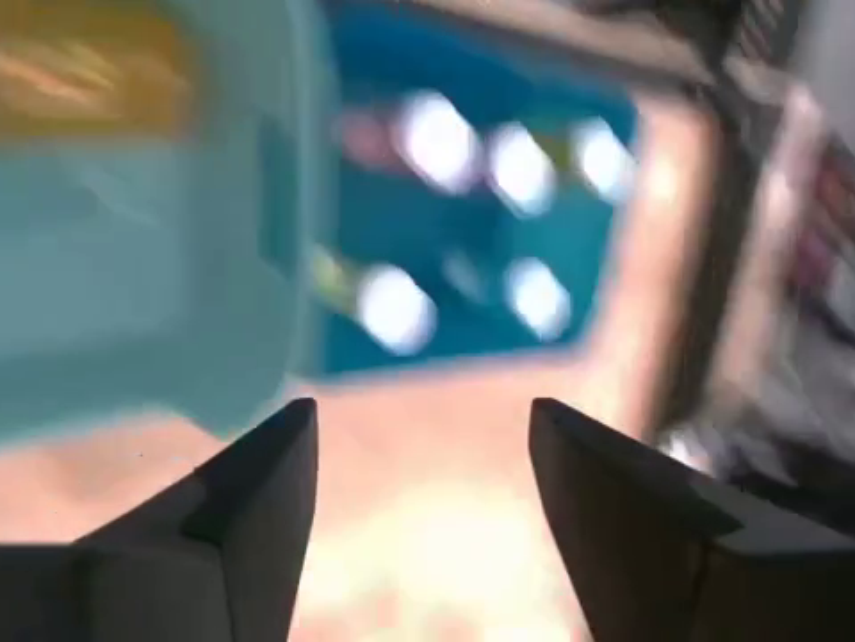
Operator: Would a 0.3 meters advance of the TCP along its approach vector fall short of the white cap near column 396, row 311?
Robot: nope
Operator: How far apart are the fingertips and the teal bin near column 52, row 286? A rough figure will do.
Robot: ~0.16 meters
